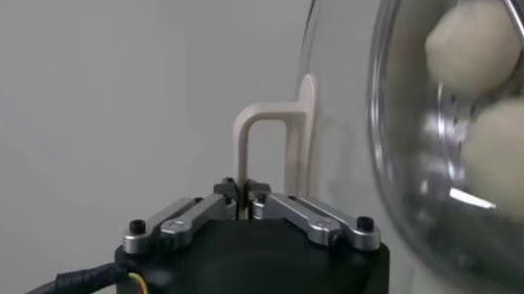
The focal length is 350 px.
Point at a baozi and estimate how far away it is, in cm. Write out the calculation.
Pixel: (475, 42)
Endpoints: (452, 9), (492, 88)
Size in pixels = √((492 − 452)² + (88 − 9)²) = 89 px
True size ≈ 7.1 cm
Depth = focal length × true size ÷ size in pixels = 350 × 7.1 ÷ 89 = 27.9 cm
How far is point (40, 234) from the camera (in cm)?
64.0
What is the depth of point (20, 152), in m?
0.616
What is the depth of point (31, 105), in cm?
60.1
